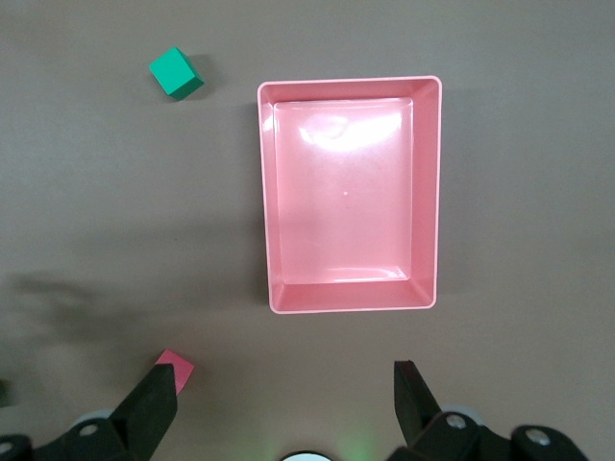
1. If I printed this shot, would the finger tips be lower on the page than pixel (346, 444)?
no
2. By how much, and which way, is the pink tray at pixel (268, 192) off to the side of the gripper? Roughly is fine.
5 cm to the left
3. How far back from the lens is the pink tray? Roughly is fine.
~55 cm
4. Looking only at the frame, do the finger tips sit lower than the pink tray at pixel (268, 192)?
yes
